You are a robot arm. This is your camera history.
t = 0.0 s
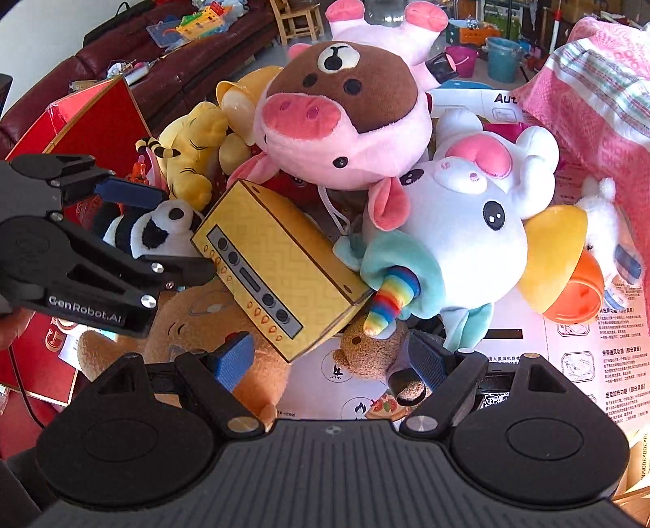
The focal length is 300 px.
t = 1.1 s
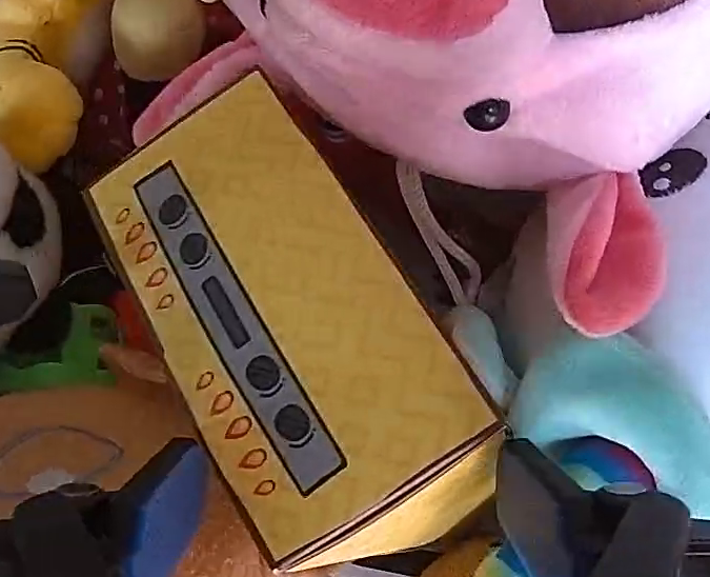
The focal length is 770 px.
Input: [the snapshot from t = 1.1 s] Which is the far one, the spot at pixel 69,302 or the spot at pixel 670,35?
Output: the spot at pixel 69,302
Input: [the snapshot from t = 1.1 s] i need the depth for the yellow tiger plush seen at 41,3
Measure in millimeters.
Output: Around 246 mm.
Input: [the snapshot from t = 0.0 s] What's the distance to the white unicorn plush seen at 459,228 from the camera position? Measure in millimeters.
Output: 183 mm, roughly.
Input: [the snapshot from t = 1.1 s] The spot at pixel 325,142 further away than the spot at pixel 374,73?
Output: yes
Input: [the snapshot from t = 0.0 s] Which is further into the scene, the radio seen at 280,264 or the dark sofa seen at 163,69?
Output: The more distant is the dark sofa.
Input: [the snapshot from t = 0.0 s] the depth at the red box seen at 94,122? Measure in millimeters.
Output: The red box seen at 94,122 sits about 321 mm away.
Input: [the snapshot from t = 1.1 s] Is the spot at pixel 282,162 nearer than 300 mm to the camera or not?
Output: yes
